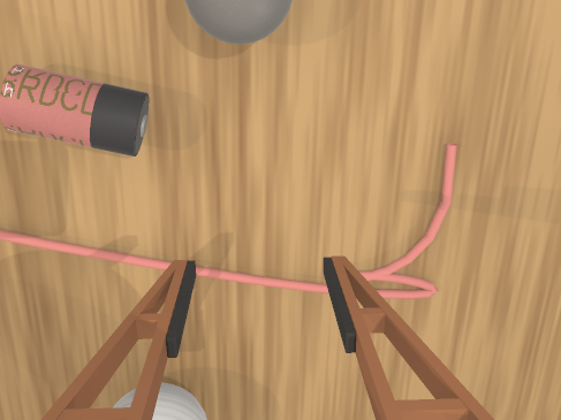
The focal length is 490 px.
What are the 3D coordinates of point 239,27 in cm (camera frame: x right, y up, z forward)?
(-1.4, 6.2, 16.5)

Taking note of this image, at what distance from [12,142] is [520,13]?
0.721 feet

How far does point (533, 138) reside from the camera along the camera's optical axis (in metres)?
0.226

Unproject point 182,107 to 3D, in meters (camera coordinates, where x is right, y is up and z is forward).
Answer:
(-0.042, 0.044, 0.207)

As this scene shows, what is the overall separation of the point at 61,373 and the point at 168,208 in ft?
0.350

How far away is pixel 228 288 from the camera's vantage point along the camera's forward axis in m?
0.240

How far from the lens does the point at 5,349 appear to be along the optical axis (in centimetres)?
24.2

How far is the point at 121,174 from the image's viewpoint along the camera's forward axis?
0.705ft

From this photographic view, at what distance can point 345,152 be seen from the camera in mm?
220

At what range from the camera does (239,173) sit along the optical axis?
220 millimetres

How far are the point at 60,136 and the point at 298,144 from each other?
9.8 cm

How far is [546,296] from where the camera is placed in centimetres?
25.8

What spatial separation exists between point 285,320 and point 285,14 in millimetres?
147

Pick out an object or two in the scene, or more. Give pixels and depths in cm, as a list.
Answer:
- battery [73,109]: 17.8 cm

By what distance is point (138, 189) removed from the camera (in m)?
0.218
